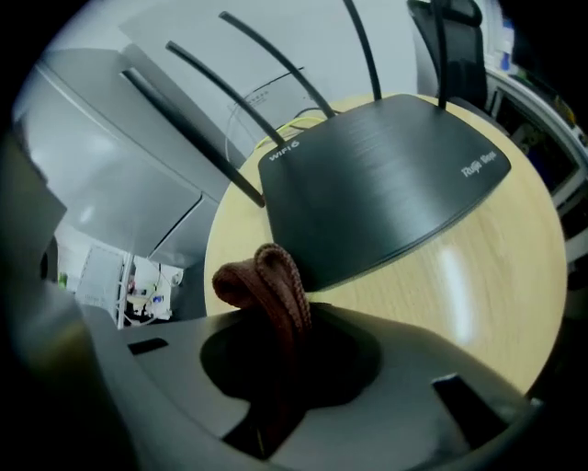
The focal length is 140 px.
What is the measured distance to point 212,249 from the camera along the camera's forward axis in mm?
210

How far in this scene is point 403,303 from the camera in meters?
0.085

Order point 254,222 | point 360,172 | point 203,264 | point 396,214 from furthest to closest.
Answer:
point 203,264 → point 254,222 → point 360,172 → point 396,214

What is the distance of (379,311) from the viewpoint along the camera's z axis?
9.1 centimetres

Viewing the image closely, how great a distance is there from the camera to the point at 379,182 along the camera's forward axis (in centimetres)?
8.9

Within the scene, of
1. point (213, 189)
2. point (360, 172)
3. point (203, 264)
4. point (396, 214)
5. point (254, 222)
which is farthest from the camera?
point (203, 264)

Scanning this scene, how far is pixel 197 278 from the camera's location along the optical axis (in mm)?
556

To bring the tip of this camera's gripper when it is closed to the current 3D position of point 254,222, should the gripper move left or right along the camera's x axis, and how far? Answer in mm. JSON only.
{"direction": "left", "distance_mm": 50}

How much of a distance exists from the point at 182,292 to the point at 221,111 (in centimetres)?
85.6

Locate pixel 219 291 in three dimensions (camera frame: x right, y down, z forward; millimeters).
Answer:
(-49, 39, 79)

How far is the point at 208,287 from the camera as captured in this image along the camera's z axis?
18.1cm

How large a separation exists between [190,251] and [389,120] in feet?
2.500

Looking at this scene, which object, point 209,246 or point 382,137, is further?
point 209,246

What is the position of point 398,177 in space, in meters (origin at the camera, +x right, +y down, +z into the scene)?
(0.077, -0.040, 0.084)

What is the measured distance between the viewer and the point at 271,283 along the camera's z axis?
0.079 meters

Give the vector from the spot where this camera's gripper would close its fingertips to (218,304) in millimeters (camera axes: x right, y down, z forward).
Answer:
(-97, 47, 55)

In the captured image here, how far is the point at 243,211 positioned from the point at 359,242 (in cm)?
18.7

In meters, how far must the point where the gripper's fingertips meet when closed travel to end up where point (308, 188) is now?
0.092

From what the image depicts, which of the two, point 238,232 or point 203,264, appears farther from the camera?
point 203,264

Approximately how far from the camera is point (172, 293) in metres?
0.605

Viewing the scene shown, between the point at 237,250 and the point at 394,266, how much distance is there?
185 mm

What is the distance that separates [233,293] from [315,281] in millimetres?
54

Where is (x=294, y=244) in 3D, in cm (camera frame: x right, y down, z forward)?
(0.0, 0.9, 10.0)

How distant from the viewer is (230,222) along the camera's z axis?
0.219 m

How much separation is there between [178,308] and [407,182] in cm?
93.4

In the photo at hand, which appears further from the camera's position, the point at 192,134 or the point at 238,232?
the point at 238,232

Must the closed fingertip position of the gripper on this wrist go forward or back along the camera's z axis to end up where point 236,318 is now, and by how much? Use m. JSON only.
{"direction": "back", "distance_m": 0.039}
